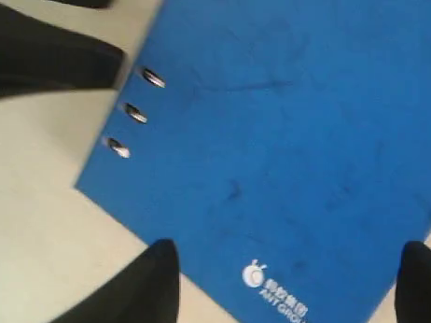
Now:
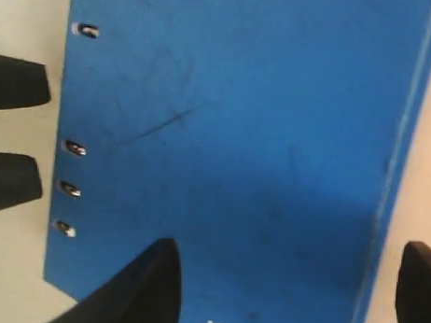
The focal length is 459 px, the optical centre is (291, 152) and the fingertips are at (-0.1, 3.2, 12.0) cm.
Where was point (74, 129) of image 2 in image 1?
[157, 59]
